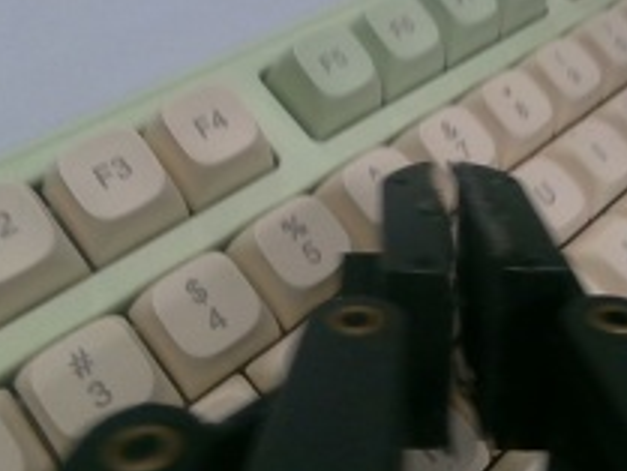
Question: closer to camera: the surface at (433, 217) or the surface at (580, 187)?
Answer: The surface at (433, 217)

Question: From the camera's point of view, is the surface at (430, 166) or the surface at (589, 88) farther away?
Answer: The surface at (589, 88)

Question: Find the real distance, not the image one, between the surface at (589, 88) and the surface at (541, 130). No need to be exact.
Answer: About 18 mm

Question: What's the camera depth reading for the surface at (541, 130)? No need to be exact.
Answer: About 131 mm

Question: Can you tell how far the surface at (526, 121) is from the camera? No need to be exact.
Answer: About 130 mm

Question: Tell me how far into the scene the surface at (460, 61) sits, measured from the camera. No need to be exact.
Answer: About 144 mm

